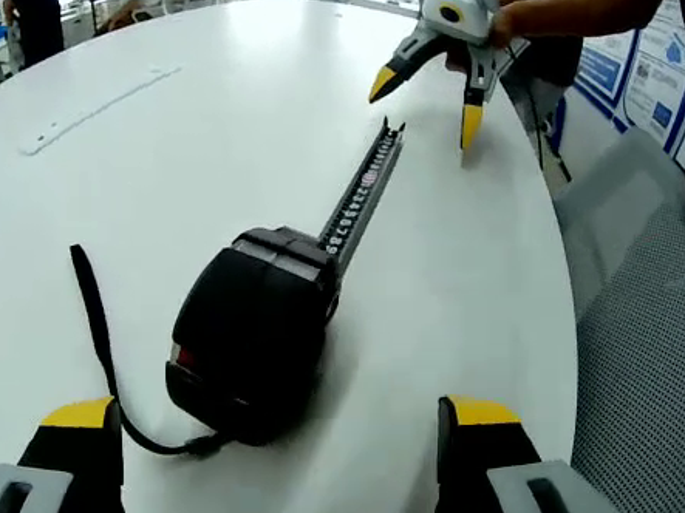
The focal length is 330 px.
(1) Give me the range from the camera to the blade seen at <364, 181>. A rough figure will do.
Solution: around 27 cm
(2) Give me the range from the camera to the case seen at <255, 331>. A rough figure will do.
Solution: around 10 cm
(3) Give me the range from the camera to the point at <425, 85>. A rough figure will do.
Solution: around 53 cm
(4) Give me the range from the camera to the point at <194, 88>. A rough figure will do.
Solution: around 38 cm
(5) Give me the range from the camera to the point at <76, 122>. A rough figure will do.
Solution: around 29 cm
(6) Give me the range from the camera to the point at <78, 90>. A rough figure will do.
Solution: around 35 cm
